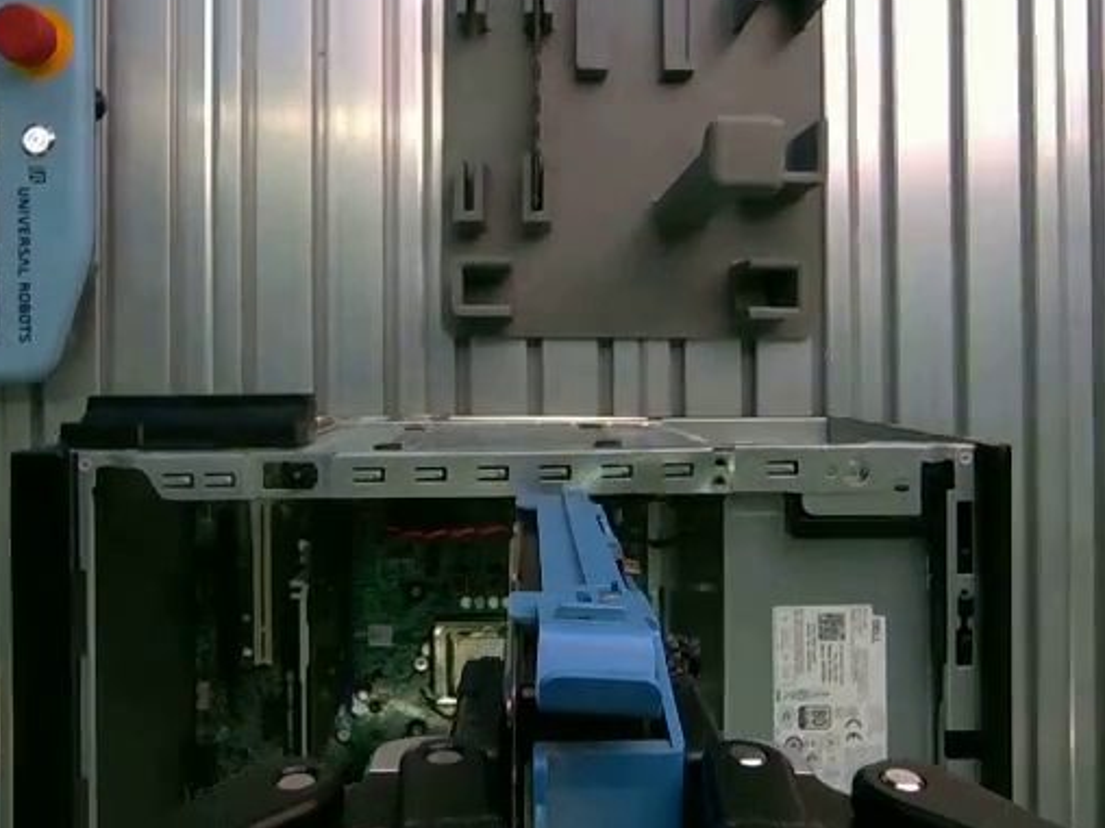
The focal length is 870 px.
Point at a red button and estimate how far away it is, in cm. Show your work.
Location: (27, 42)
Opposite edges: (11, 59), (36, 8)
Size in the image = √((36 − 11)² + (59 − 8)²) = 57 px
Actual size ≈ 2.8 cm
Distance from the camera = focal length × actual size / size in the image = 870 × 2.8 / 57 = 42.7 cm
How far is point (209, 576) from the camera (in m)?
0.46
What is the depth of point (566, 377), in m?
0.47
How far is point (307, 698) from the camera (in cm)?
39.1
